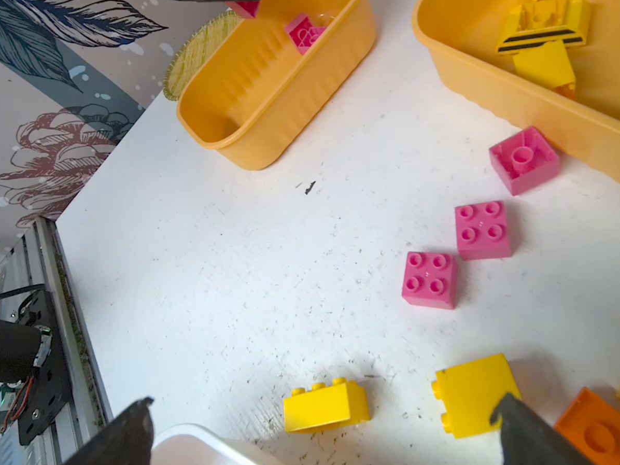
Q1. Looking at this image, is the small pink studded plastic cube near (x=430, y=269) placed to the right or the left of the yellow block near (x=320, y=409)?
A1. Right

Q2. Is the small pink studded plastic cube near (x=430, y=269) thinner than 7 cm across? (Y/N)
A2. Y

Q3. Would you say the yellow-orange plastic tub near (x=282, y=89) is closer to the viewer than the yellow block near (x=320, y=409), or farther from the viewer?
A3. Farther

Q4. Which side is the yellow-orange plastic tub near (x=282, y=89) on compared to the small pink studded plastic cube near (x=430, y=269) in the image, right or left?
A4. Left

Q5. On screen, must the small pink studded plastic cube near (x=430, y=269) move down or up to reach the yellow-orange plastic tub near (x=282, y=89)?
A5. Up

Q6. Answer down or up: on screen, which way is the small pink studded plastic cube near (x=430, y=269) from the yellow block near (x=320, y=409)?
A6. Up

